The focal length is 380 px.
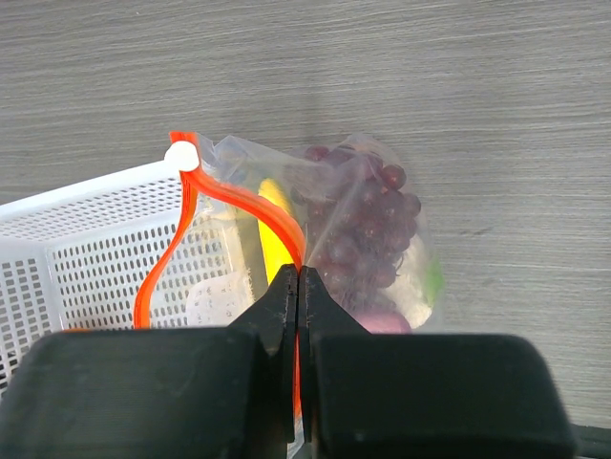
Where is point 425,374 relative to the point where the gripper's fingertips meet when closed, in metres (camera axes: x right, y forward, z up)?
(0.013, -0.117, 0.005)

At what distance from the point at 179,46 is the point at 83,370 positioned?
0.475m

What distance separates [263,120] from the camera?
0.413m

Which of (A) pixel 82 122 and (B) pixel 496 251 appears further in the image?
(A) pixel 82 122

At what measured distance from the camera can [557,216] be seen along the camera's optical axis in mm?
354

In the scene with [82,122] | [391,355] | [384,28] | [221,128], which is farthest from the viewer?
[82,122]

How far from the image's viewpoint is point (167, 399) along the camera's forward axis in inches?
1.24

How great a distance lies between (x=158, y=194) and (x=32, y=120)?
0.258m

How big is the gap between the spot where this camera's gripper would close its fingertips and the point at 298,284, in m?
0.029

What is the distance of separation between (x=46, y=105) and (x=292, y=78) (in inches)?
12.95

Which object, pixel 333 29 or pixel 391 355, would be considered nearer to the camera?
pixel 391 355

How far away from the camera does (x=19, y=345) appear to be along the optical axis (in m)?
0.442

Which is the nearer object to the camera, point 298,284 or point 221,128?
point 298,284

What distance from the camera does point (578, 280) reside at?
35.3 centimetres

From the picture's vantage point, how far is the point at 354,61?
38.8 centimetres

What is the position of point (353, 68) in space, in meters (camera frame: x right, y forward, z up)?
(0.049, 0.388, 0.167)

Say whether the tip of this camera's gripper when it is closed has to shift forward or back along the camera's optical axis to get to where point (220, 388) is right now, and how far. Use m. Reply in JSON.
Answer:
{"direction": "back", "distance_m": 0.116}

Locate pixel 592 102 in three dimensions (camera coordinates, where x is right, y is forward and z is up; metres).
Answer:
(0.264, 0.342, 0.117)

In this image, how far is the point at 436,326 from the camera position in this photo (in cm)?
38.4

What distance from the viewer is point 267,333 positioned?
3.17 inches

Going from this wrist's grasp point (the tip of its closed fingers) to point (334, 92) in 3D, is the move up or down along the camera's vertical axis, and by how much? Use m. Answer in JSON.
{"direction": "up", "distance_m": 0.162}

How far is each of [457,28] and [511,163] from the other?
0.142 m

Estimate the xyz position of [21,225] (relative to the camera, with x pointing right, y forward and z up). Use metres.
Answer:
(-0.306, 0.397, 0.004)

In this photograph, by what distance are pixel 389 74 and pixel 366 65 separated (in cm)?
2.7

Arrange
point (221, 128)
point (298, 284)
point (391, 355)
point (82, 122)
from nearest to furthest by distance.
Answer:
point (391, 355) < point (298, 284) < point (221, 128) < point (82, 122)

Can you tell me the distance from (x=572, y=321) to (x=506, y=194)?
0.450 ft

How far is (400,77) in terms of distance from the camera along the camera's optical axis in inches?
14.90
